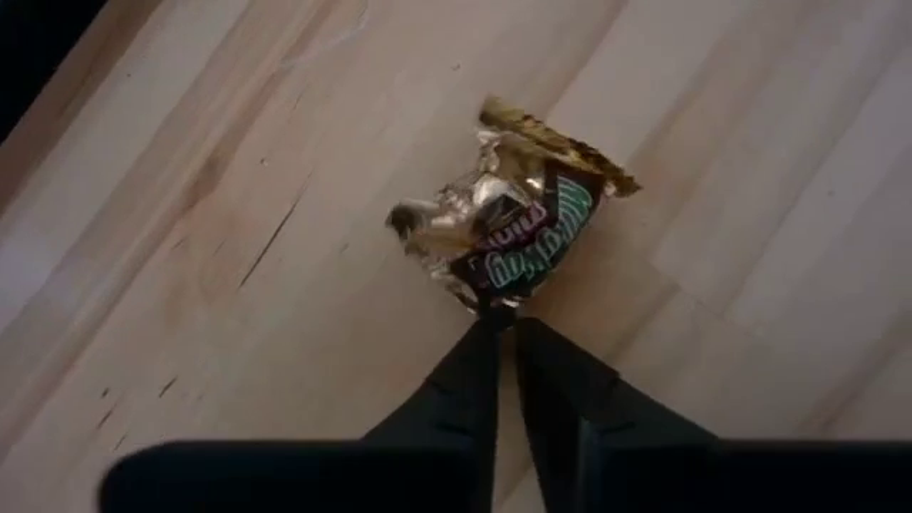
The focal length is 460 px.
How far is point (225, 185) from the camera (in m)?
0.113
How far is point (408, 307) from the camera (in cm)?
10.2
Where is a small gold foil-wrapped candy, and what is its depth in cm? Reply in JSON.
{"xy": [489, 235], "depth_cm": 8.6}
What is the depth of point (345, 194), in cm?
10.7
